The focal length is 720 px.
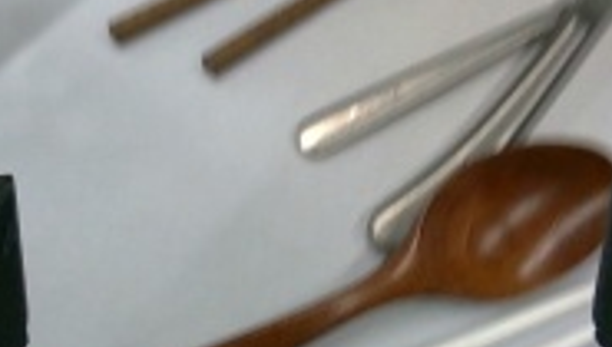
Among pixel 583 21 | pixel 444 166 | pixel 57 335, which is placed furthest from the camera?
pixel 583 21

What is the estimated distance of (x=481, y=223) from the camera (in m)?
0.208

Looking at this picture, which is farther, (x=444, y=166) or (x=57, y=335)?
(x=444, y=166)

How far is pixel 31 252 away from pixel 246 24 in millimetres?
106

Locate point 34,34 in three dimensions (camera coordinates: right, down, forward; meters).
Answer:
(-0.094, -0.048, 0.240)

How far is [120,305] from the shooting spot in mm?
203

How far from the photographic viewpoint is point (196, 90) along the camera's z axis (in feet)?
0.776

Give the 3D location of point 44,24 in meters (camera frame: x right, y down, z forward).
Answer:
(-0.091, -0.052, 0.242)

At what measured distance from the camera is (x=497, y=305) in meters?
0.215

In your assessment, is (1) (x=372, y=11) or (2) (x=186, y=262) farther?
(1) (x=372, y=11)

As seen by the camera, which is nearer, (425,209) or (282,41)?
(425,209)

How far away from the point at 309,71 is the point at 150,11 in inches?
2.30

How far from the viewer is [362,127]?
0.235 m

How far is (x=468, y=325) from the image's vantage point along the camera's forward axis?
0.211 m

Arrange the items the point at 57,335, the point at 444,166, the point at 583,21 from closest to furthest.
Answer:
the point at 57,335 → the point at 444,166 → the point at 583,21

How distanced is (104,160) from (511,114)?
0.133 metres

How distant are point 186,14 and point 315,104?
0.057m

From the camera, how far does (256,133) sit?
23.2 centimetres

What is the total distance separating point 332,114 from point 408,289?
6.4cm

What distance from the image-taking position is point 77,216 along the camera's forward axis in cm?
21.4

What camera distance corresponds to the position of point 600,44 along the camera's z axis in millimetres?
260

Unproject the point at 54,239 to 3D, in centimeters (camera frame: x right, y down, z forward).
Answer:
(-7.5, 2.0, 21.0)

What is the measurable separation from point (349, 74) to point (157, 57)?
6.5 cm
